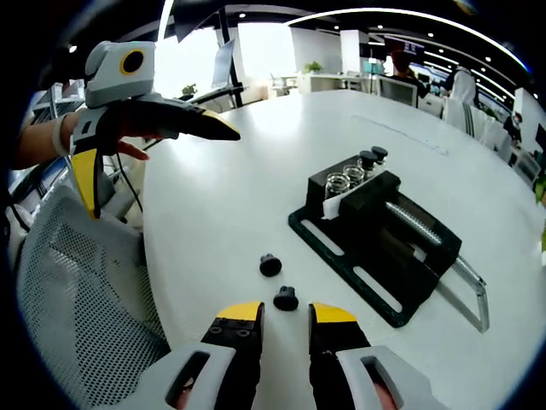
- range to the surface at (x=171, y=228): 8.0 in
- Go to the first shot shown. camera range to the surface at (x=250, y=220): 7.8 in
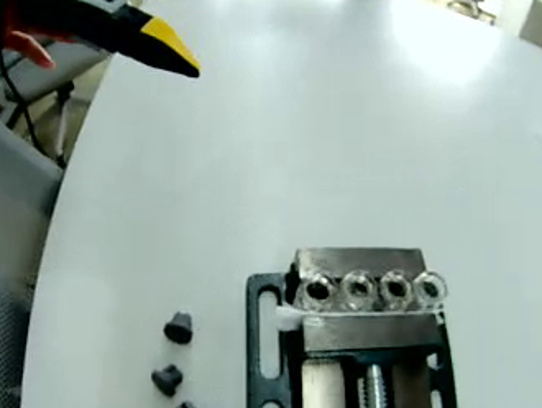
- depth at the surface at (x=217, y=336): 8.1 in
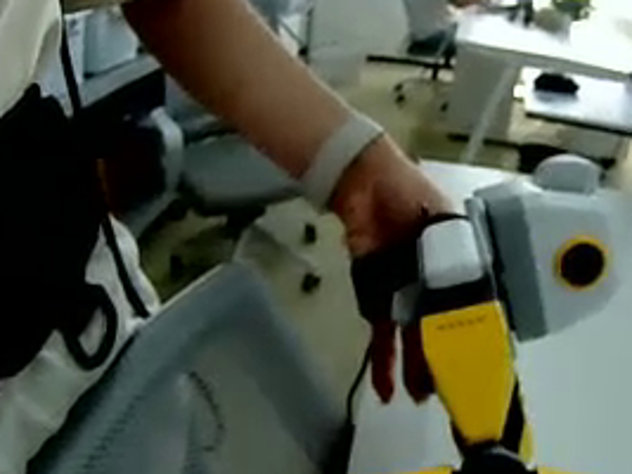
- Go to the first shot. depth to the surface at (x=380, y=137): 13.2 in
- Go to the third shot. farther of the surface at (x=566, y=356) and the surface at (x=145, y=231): the surface at (x=145, y=231)
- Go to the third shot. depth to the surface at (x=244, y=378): 12.7 in
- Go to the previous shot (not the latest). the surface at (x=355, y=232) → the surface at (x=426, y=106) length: 8.7 in
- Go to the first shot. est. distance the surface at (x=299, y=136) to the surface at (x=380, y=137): 7.3 in
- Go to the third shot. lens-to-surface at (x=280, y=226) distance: 81.2 in
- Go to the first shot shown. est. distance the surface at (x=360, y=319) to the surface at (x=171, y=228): 9.1 in
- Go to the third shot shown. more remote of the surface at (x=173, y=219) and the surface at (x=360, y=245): the surface at (x=173, y=219)
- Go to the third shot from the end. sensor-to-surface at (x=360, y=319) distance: 4.5 in
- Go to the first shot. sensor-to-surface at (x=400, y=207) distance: 5.4 in
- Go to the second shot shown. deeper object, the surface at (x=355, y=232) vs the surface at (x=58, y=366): the surface at (x=355, y=232)
